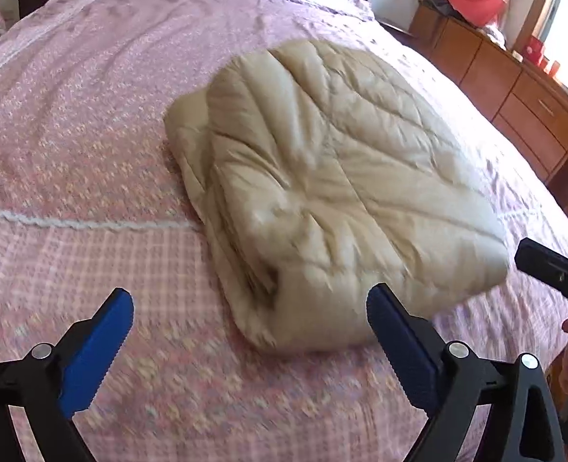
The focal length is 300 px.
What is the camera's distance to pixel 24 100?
0.885 ft

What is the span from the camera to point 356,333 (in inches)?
5.99

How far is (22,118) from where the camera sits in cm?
25.0

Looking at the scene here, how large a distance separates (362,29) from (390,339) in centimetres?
149.0

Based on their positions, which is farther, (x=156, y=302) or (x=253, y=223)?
(x=156, y=302)

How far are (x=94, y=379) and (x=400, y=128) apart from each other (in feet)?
0.784

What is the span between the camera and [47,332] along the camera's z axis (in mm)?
147

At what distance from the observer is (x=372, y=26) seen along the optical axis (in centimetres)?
130.8

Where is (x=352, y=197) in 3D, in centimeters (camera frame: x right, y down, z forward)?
(4.1, -2.0, 17.2)

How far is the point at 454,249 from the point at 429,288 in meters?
0.035

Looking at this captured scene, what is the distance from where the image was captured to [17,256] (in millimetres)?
165

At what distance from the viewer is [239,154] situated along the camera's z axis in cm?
18.2

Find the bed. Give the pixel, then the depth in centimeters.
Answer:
(36, 152), 22.8 centimeters

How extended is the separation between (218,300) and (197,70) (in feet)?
1.267

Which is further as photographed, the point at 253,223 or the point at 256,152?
the point at 256,152

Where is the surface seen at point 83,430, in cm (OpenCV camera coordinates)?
(-11.8, 12.8, 12.1)

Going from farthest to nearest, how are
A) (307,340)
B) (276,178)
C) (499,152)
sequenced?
(499,152) > (276,178) > (307,340)

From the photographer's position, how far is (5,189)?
18.9cm
